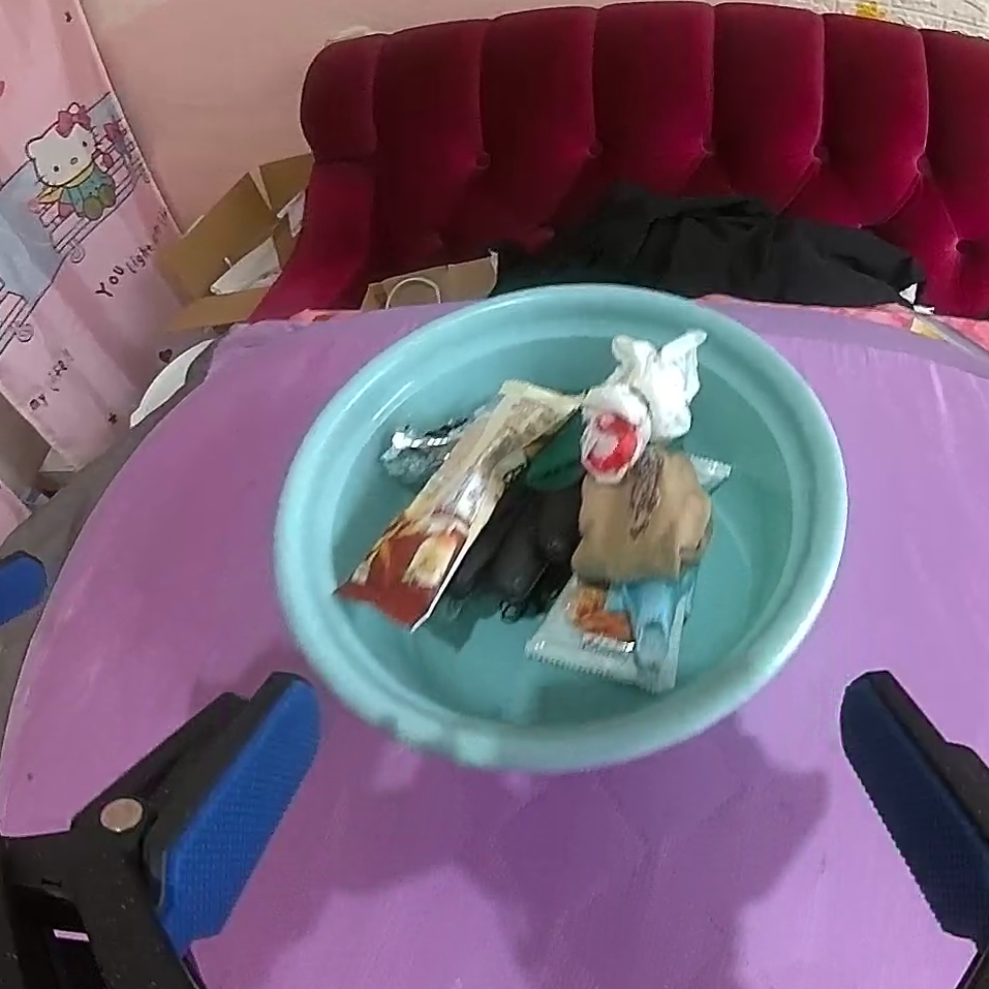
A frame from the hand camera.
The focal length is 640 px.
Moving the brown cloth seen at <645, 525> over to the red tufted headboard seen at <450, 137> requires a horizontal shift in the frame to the left.
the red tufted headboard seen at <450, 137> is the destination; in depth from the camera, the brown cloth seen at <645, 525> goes farther
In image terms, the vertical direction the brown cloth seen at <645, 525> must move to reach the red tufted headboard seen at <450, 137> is up.
